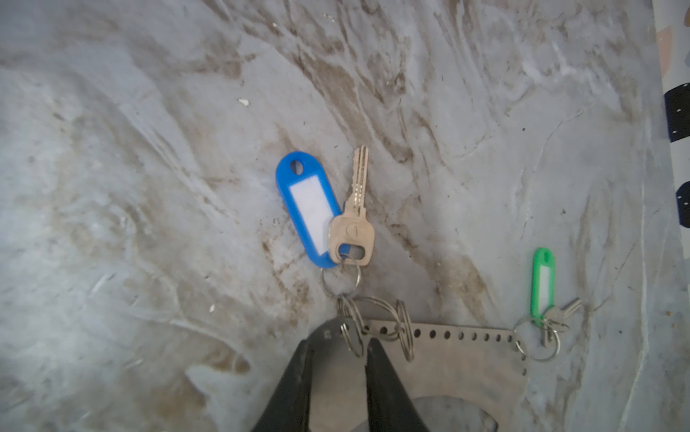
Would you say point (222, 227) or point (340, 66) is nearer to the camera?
point (222, 227)

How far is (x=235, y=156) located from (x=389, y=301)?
0.093 meters

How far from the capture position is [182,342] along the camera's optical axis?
0.283ft

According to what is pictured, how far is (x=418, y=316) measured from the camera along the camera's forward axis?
0.411 feet

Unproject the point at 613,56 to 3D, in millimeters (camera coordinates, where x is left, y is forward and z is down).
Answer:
(-256, 226, -137)

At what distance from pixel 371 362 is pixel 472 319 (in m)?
0.088

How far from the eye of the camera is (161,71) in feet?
0.291

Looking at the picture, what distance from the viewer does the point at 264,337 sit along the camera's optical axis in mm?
97

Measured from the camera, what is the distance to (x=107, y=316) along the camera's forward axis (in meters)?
0.079

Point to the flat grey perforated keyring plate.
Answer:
(459, 359)

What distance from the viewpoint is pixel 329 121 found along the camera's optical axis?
0.113 meters

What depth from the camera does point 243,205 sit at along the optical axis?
9.7cm

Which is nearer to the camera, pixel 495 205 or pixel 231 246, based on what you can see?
pixel 231 246

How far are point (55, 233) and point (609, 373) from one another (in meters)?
0.342

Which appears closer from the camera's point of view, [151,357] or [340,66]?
[151,357]

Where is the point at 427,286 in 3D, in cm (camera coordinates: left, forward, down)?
(-4.7, 12.9, 3.6)

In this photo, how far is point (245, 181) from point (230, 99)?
3.1 cm

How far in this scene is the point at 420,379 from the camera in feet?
0.399
